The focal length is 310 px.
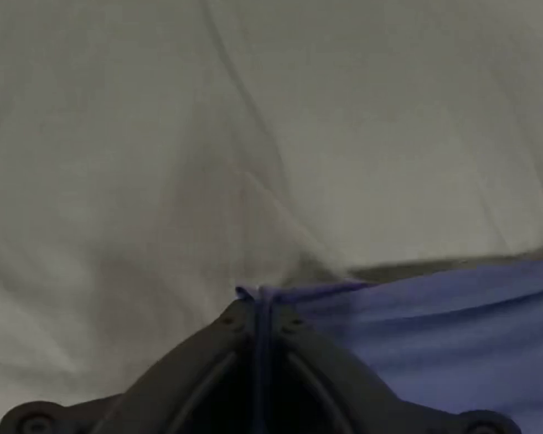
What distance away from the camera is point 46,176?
141mm

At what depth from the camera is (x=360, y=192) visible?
0.498 ft

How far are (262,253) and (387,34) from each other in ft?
0.660

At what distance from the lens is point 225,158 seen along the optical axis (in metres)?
0.153

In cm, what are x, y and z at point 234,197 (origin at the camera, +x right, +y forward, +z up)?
(-1.7, 14.6, 0.9)

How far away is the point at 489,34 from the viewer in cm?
24.1

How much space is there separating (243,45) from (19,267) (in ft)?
0.623

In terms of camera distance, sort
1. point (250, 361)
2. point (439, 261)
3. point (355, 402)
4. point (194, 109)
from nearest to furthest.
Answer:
point (355, 402)
point (250, 361)
point (439, 261)
point (194, 109)

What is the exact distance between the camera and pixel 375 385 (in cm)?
6.9

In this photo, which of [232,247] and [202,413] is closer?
[202,413]

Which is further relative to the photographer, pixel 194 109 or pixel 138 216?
pixel 194 109

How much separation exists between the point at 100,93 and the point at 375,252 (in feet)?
0.590

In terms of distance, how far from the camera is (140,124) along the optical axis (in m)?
0.158

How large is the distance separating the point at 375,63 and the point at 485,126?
0.091 metres

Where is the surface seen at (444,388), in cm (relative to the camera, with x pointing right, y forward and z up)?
(9.9, 15.0, -10.3)

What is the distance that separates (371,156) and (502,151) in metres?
0.105

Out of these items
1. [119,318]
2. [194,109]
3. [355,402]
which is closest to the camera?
[355,402]

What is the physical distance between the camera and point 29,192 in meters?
0.136

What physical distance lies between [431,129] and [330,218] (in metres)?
0.094

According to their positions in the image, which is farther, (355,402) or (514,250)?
(514,250)

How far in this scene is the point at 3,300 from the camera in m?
0.115

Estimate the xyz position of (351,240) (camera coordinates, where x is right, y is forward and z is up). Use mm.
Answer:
(37, 142, -11)

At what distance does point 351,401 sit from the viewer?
0.208 ft
